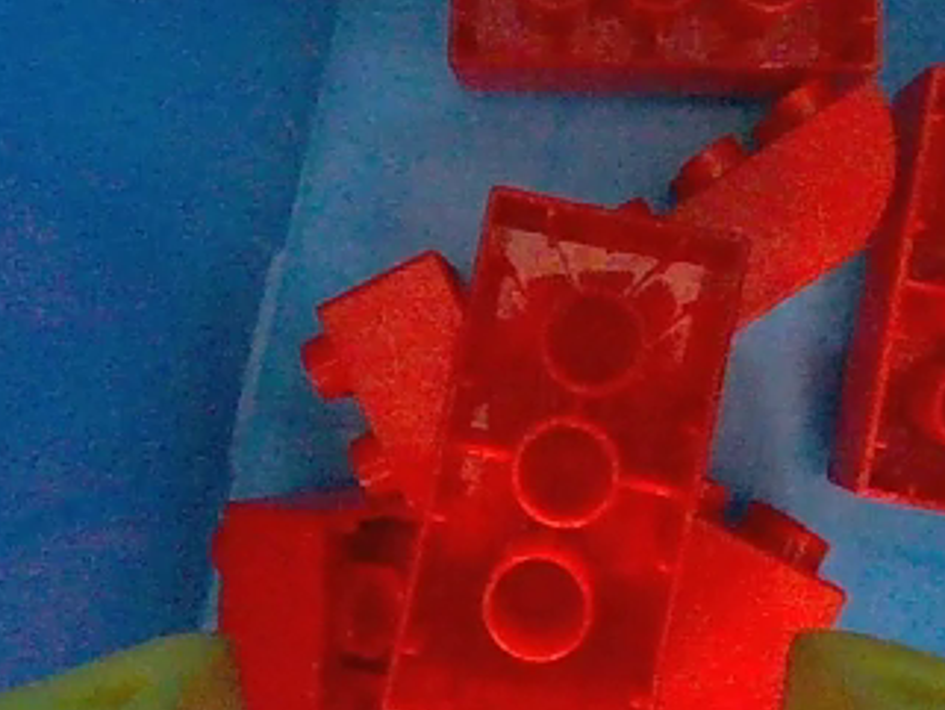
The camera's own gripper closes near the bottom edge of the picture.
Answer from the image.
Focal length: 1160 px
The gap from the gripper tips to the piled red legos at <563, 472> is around 5 cm.
